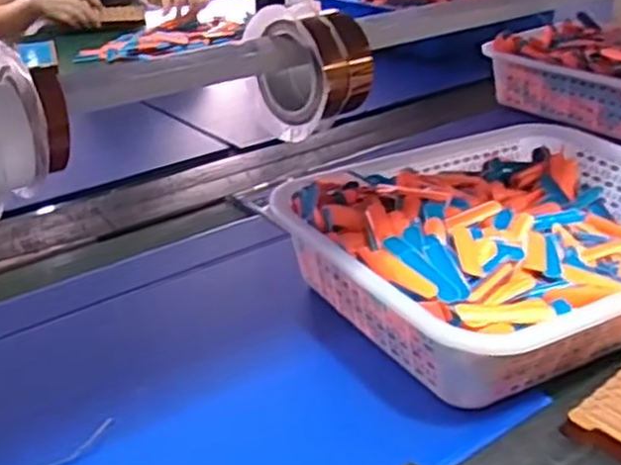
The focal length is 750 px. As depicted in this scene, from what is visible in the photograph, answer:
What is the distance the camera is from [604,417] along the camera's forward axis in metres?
0.520

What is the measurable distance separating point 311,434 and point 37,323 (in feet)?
0.774

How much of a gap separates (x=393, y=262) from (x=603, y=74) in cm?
51.2

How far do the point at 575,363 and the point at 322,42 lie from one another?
0.324 m

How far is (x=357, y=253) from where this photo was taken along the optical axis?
553 mm

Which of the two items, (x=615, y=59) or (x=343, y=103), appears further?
(x=615, y=59)

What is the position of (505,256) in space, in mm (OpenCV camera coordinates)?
(136, 16, 561)

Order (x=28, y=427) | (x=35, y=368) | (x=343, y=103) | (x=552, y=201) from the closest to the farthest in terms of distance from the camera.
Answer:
1. (x=28, y=427)
2. (x=35, y=368)
3. (x=343, y=103)
4. (x=552, y=201)

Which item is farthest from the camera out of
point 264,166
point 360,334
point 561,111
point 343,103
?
point 561,111

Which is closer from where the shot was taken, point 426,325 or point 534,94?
point 426,325

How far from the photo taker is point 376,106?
1055mm

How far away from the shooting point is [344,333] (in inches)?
23.40

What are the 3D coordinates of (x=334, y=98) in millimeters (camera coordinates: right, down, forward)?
(20, -119, 665)

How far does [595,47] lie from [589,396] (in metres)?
0.576

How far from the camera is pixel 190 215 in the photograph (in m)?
0.766

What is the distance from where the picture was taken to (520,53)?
0.985 metres

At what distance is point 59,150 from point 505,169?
1.443ft

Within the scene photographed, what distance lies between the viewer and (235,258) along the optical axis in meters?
0.686

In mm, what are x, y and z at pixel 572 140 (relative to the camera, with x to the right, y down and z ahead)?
(251, -90, 768)

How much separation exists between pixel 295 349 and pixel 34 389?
0.194 metres

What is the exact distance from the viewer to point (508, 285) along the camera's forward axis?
53.6 cm

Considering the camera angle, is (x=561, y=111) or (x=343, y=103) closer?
(x=343, y=103)

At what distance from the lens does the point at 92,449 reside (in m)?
0.477
